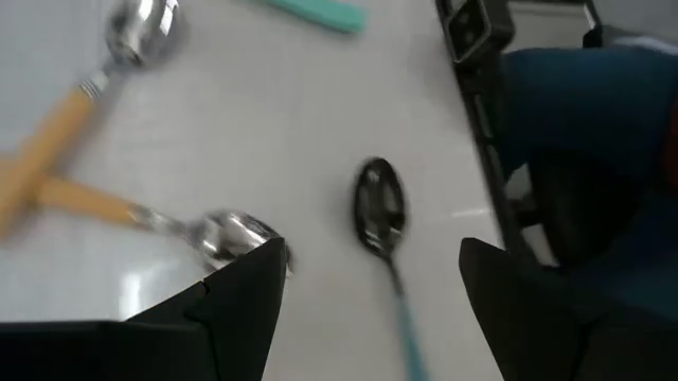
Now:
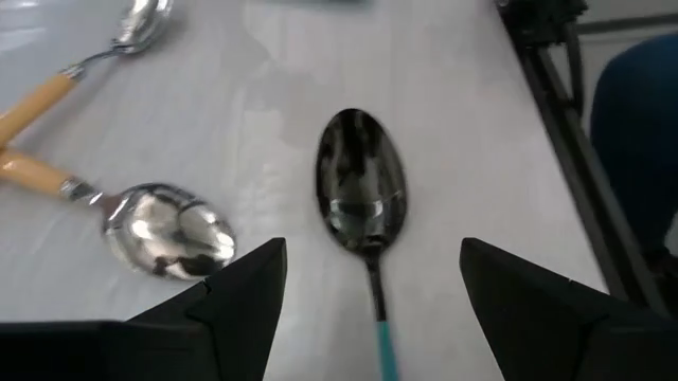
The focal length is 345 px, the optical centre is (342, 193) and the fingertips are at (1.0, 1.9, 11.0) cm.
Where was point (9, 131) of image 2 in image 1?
[45, 157]
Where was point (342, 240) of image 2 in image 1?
[370, 246]
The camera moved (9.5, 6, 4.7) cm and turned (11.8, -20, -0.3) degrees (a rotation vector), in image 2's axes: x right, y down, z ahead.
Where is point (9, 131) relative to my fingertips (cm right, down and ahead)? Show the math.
In image 1: (45, 157)
Lens distortion: small
With the camera's turn undone = (45, 157) rotated by (-11.8, 20, 0.3) degrees = (212, 228)
Shift in x = 212 − 9 = 203 px
Pixels from centre = 212 − 342 = -130 px
Depth = (focal length × move right − pixels from centre × move ahead) / shift = (345 × 9.5 − (-130) × 4.7) / 203 = (3277.5 − (-611)) / 203 = 3888.5 / 203 = 19.2 cm
Right of the camera ≈ -18.8 cm
Down from the camera ≈ -3.5 cm
From the fingertips = (right, down, depth) − fingertips = (-18.8, -3.5, 19.2) − (1.0, 1.9, 11.0) = (-19.8, -5.4, 8.2) cm
Is that point where the fingertips would close? no
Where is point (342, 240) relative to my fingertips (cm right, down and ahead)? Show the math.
In image 1: (370, 246)
Lens distortion: small
With the camera's turn undone = (370, 246) rotated by (-11.8, 20, 0.3) degrees = (506, 333)
Shift in x = 506 − 342 = 164 px
Pixels from centre = 506 − 342 = 164 px
Depth = (focal length × move right − pixels from centre × move ahead) / shift = (345 × 9.5 − 164 × 4.7) / 164 = (3277.5 − 770.8) / 164 = 2506.7 / 164 = 15.3 cm
Right of the camera = (x − centre x) × depth / focal length = (342 − 342) × 15.3 / 345 = 0.0 cm
Down from the camera = (y − centre y) × depth / focal length = (240 − 193) × 15.3 / 345 = 2.1 cm
From the fingertips = (right, down, depth) − fingertips = (0.0, 2.1, 15.3) − (1.0, 1.9, 11.0) = (-1.0, 0.2, 4.3) cm
Is that point where the fingertips would close? no
